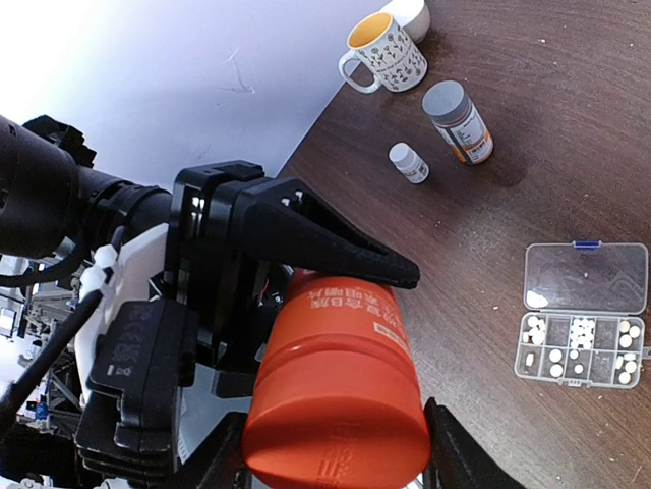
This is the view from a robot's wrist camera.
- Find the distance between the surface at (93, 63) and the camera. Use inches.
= 18.1
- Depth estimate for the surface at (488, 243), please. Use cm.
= 36.8
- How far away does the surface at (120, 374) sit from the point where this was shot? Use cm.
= 6.5
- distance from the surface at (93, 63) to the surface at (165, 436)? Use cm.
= 66.3
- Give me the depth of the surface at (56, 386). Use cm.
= 251.1
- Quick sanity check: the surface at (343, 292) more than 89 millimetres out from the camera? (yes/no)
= Yes.
